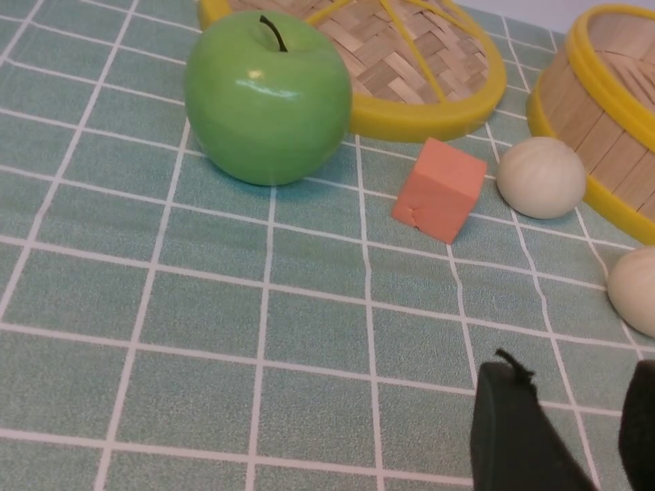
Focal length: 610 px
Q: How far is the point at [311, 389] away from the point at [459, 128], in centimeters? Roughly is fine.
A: 22 cm.
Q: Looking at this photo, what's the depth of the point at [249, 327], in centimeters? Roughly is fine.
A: 25 cm.
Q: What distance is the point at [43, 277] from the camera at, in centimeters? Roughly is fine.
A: 24 cm.
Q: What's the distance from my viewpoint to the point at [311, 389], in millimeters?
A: 243 mm.
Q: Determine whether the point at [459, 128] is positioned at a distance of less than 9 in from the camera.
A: No.
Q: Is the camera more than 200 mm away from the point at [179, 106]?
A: Yes.
